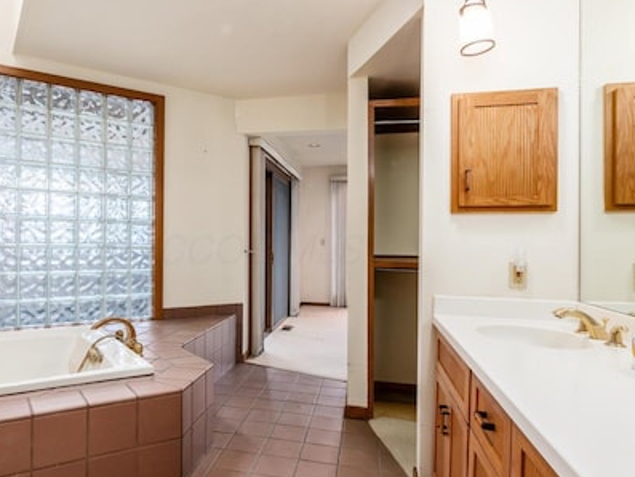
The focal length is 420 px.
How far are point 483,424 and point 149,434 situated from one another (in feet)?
4.25

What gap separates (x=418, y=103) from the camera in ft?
8.41

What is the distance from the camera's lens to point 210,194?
3444 mm

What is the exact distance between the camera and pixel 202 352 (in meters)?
2.80

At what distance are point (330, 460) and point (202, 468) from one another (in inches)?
25.2

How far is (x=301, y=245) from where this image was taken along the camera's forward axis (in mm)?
6802

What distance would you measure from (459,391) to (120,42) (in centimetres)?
264

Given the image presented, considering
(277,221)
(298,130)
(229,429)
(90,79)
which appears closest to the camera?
(229,429)

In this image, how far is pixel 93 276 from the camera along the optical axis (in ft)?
9.15

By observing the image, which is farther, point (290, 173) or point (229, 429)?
point (290, 173)

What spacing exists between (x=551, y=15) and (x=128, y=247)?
2.77 metres

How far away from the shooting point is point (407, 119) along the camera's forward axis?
2.83m

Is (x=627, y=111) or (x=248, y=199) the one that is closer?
(x=627, y=111)

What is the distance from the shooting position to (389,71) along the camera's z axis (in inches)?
102

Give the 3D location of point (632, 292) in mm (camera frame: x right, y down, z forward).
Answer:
(997, 176, 1500)

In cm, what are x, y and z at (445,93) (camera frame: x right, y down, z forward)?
(51, -60, 183)

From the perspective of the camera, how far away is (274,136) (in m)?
3.85

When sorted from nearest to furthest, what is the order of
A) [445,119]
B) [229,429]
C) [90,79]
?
[445,119]
[229,429]
[90,79]

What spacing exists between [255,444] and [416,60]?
231 centimetres

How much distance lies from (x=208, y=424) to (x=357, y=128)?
6.27 ft

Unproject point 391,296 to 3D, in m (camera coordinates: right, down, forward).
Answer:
(0.50, 0.42, 3.10)

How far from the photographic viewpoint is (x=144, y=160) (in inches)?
121

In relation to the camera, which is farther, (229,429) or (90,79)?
(90,79)
